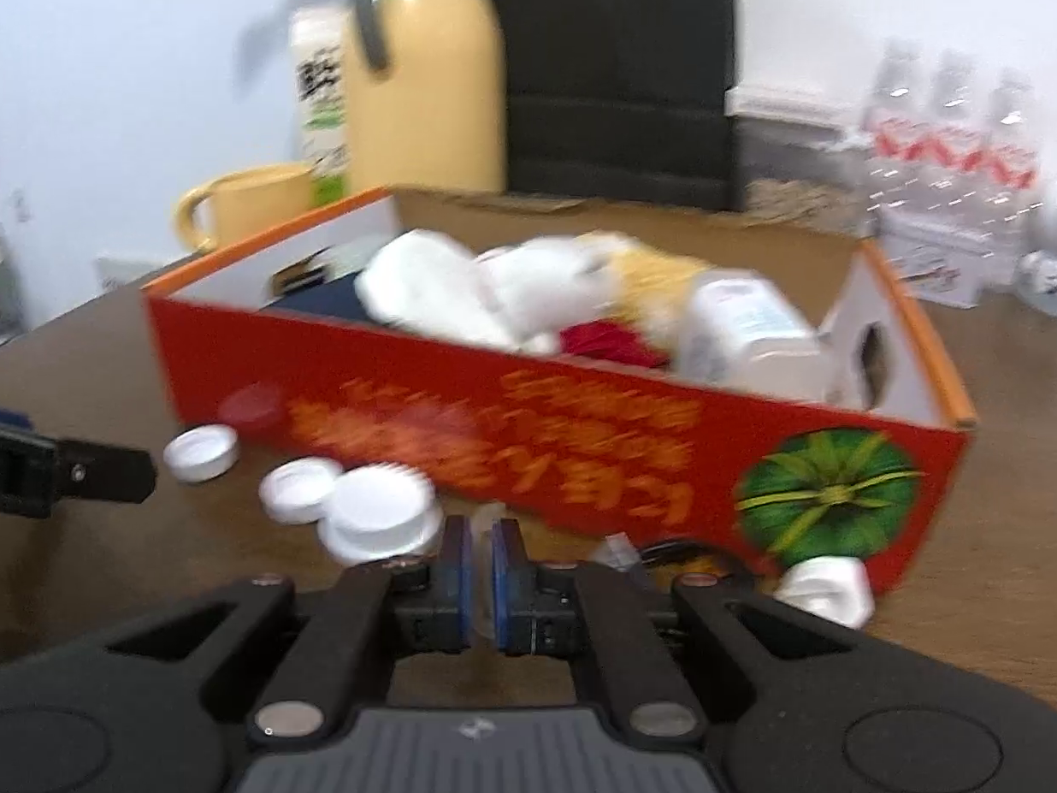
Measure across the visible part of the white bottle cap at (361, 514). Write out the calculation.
True size ≈ 4.2 cm
Opposite edges: (319, 522), (435, 502)
Size in the image = √((435 - 319)² + (522 - 502)²) = 118 px
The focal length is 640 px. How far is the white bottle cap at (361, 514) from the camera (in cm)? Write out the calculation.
Distance = focal length · true size / size in the image = 640 · 4.2 / 118 = 22.8 cm
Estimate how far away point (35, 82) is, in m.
1.08
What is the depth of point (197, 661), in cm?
6.3
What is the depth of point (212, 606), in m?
0.08
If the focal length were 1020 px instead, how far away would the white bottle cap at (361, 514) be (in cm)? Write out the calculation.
Distance = focal length · true size / size in the image = 1020 · 4.2 / 118 = 36.3 cm
